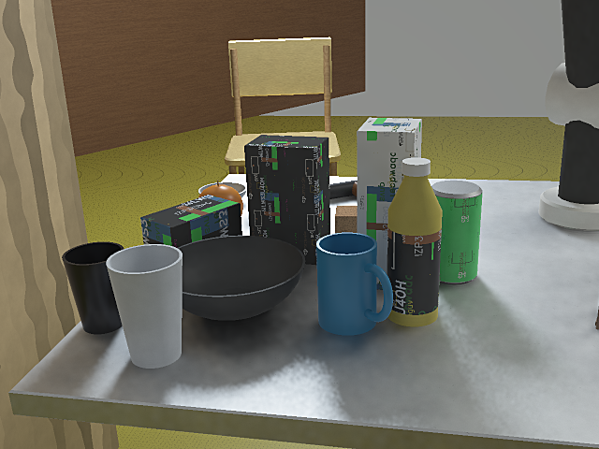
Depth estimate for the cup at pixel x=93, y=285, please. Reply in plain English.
The depth of the cup at pixel x=93, y=285 is 75.3 centimeters.
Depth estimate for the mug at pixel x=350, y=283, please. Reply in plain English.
The depth of the mug at pixel x=350, y=283 is 74.0 centimeters.
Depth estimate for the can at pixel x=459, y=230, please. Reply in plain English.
The depth of the can at pixel x=459, y=230 is 84.3 centimeters.
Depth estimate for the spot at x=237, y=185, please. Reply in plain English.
The depth of the spot at x=237, y=185 is 124.4 centimeters.
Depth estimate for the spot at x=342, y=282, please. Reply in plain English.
The depth of the spot at x=342, y=282 is 74.0 centimeters.
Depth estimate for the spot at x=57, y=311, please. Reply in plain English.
The depth of the spot at x=57, y=311 is 140.8 centimeters.
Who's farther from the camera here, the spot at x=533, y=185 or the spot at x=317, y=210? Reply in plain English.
Checking the spot at x=533, y=185 against the spot at x=317, y=210, the farther from the camera turns out to be the spot at x=533, y=185.
